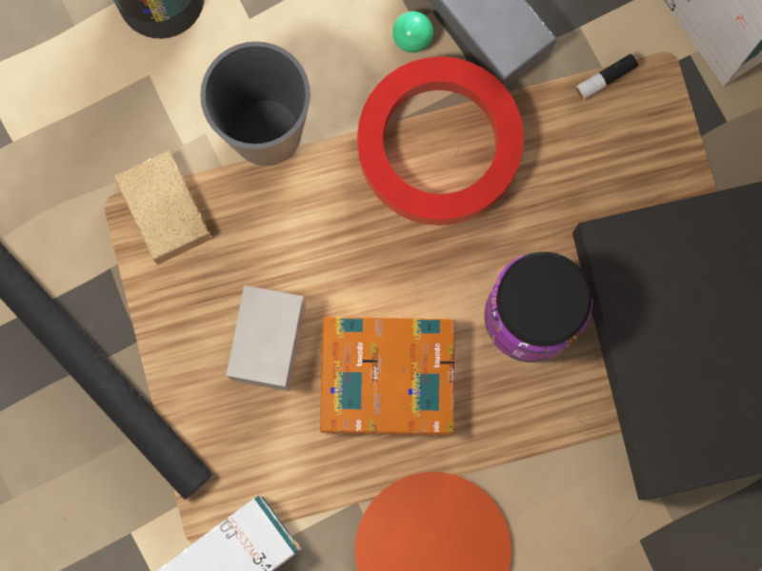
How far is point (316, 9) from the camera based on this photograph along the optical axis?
115.0 cm

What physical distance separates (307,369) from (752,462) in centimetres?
29.4

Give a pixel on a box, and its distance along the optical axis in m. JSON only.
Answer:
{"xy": [388, 376], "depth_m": 1.089}

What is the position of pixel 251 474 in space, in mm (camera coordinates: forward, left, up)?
(1108, 85, -124)

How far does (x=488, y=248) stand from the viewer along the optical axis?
1127mm

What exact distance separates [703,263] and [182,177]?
34.5 centimetres

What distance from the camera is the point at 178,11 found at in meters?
1.10

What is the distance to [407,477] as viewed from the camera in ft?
3.62

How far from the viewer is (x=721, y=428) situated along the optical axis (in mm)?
1070

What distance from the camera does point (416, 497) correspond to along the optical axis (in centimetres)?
110.2

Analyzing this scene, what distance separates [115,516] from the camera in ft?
3.62

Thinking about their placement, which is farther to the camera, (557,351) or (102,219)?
(102,219)

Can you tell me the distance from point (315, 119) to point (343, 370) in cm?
17.6

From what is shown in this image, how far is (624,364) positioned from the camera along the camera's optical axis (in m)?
1.07

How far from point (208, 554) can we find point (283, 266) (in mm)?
198

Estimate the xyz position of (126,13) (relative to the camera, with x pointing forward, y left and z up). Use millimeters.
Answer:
(1108, 167, 179)

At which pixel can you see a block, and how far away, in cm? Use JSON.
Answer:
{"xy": [266, 338], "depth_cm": 107.4}
